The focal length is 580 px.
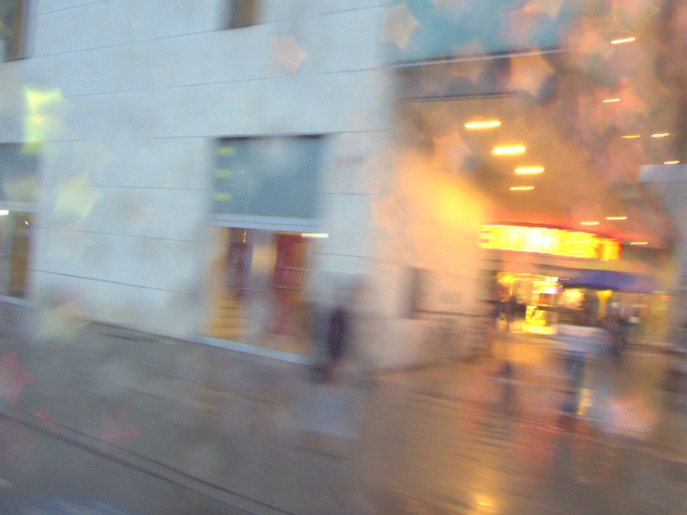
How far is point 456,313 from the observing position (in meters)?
12.4

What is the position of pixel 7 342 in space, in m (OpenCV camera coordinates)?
(-5.43, 1.33, 9.43)

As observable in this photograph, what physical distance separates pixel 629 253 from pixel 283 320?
19954 millimetres

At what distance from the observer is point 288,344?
30.8ft

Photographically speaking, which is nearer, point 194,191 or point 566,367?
point 566,367

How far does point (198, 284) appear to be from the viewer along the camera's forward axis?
1046 centimetres

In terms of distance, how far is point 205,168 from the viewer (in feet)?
34.7

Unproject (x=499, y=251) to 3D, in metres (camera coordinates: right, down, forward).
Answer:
(5.82, -0.21, 21.71)

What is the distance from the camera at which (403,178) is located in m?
9.73

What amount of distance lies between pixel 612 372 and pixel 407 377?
3401 millimetres

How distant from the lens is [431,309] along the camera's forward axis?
1121 cm

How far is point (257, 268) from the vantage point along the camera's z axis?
9.90m

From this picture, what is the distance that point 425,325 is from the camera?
36.1ft

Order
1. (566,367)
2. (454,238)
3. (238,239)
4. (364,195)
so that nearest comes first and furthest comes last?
(566,367) < (364,195) < (238,239) < (454,238)

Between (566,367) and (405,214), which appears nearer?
(566,367)

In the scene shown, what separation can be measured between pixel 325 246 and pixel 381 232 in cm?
89

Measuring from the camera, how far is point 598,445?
6.59 meters

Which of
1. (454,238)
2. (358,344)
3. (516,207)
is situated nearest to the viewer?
(358,344)

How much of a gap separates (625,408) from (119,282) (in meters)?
9.18

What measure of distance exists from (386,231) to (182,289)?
396cm

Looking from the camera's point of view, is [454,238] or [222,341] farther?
[454,238]

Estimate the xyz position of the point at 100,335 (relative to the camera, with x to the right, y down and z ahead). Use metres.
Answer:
(-4.89, 1.52, 11.70)

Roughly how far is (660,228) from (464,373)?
13.0 meters
